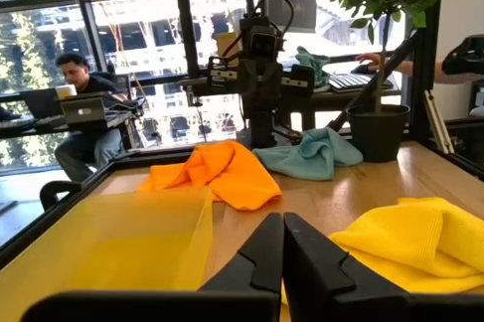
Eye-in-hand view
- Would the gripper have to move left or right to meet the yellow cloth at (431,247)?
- Right.
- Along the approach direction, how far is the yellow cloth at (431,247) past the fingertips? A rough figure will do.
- About 7 inches.
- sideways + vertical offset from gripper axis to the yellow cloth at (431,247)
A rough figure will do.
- Right: 7 inches / down: 5 inches.
